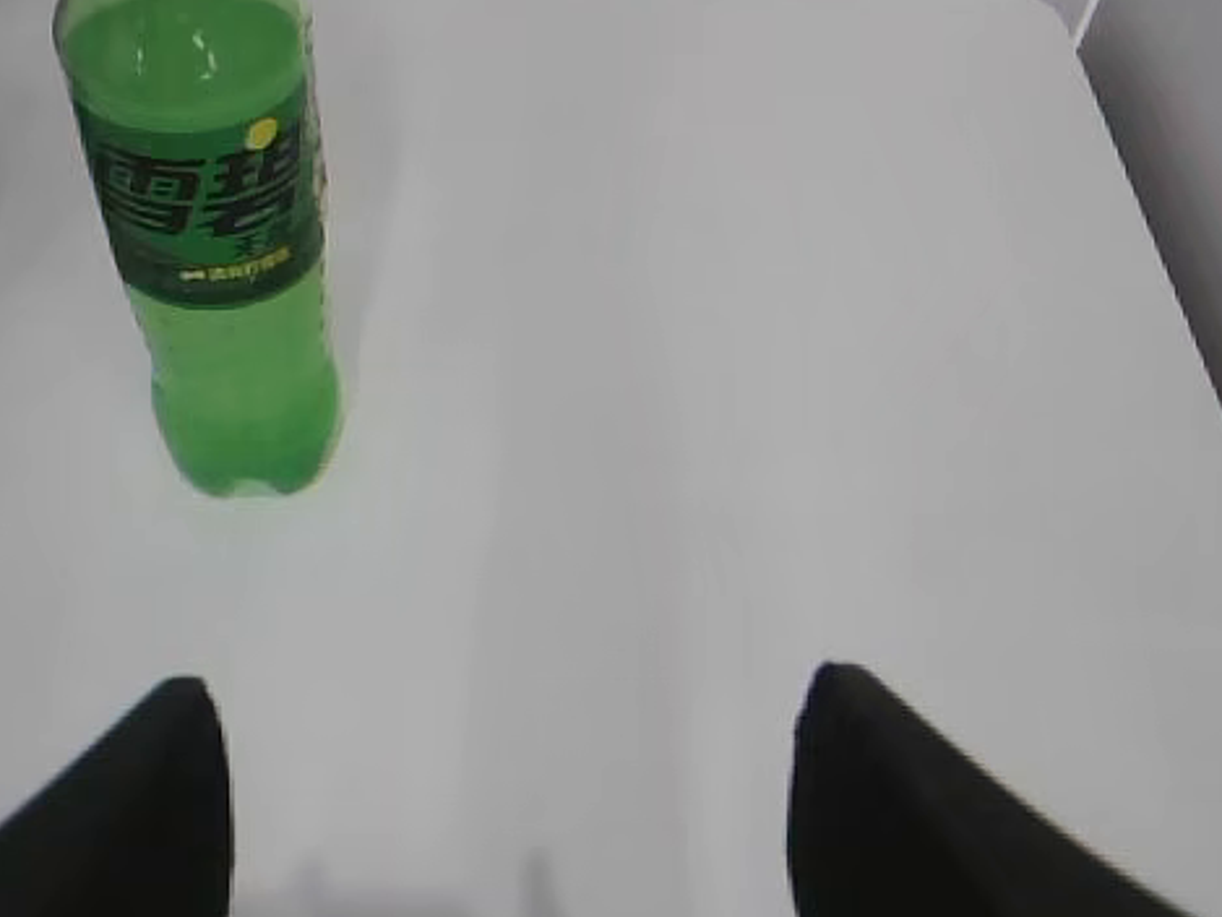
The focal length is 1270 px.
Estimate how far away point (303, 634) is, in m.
0.389
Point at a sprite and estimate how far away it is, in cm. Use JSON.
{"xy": [181, 22], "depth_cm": 28.3}
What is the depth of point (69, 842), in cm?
9.2
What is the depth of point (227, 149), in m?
0.300
